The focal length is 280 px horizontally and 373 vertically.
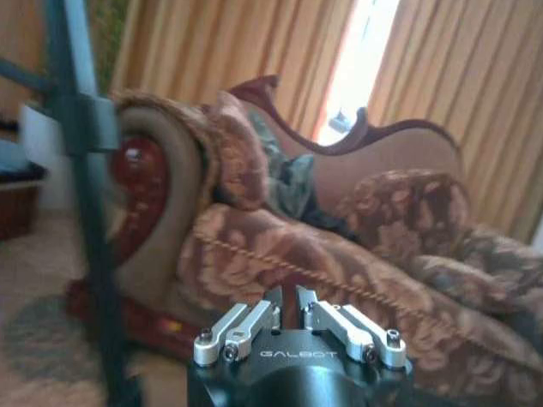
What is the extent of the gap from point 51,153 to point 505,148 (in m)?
3.35

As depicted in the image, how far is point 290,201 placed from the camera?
4.169 feet

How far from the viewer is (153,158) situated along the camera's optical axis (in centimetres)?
77.4

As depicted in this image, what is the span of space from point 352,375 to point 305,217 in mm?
1257

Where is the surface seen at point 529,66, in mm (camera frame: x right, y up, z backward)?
(2208, 879, -2353)

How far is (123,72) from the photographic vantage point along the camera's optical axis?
2.03m

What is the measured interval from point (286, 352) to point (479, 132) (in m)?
2.98

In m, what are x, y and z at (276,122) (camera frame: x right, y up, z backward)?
(0.031, 0.361, -1.652)

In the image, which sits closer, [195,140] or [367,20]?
[195,140]

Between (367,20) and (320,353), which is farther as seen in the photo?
(367,20)

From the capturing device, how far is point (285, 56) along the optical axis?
2147 millimetres

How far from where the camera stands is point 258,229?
823 millimetres

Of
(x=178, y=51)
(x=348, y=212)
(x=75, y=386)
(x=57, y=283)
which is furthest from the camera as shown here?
(x=178, y=51)

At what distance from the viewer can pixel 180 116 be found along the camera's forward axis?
79.5 cm

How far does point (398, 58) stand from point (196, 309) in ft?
7.22

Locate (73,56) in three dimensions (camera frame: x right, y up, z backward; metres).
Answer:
(-0.169, 0.094, -0.240)

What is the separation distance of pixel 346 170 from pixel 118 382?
158.0 centimetres

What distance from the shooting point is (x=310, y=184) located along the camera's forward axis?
1341mm

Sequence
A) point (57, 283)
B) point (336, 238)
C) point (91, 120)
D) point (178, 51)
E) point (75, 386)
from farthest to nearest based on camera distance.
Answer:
point (178, 51)
point (336, 238)
point (57, 283)
point (75, 386)
point (91, 120)

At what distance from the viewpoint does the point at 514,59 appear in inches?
91.88

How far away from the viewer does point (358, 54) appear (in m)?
2.29

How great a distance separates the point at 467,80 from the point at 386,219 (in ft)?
5.30

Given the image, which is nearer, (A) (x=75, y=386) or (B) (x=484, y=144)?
(A) (x=75, y=386)
